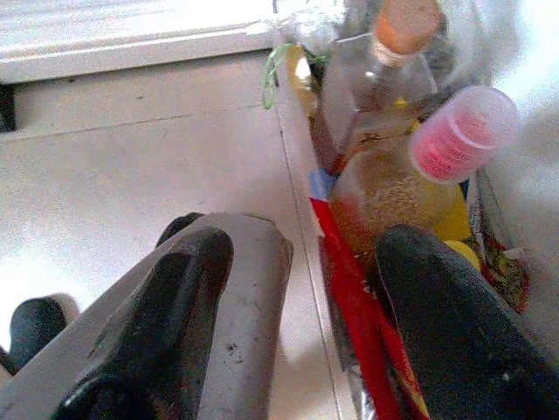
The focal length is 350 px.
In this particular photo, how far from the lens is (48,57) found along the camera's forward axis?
571mm

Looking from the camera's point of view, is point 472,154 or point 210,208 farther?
point 210,208

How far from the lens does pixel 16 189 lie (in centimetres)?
58.2

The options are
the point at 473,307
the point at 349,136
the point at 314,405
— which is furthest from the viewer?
the point at 314,405

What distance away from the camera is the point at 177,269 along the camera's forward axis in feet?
0.247

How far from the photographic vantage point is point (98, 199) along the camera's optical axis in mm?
578

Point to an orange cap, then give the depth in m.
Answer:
[408, 25], 0.181 m

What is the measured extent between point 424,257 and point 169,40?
0.622 metres

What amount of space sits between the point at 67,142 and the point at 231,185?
11.16 inches

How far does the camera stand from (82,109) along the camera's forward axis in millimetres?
590

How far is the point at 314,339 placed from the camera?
56.3 cm

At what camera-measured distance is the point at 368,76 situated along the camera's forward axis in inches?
8.89

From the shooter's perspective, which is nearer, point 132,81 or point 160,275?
point 160,275

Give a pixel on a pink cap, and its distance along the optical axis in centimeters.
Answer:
(463,131), 16.7 centimeters

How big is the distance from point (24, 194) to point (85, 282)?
18.1cm

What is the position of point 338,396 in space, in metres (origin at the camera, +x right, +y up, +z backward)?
(0.092, -0.296, -0.546)

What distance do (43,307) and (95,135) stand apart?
0.284 m

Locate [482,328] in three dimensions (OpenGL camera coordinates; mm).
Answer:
(35, -21, -61)

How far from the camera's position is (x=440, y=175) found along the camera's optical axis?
7.53 inches
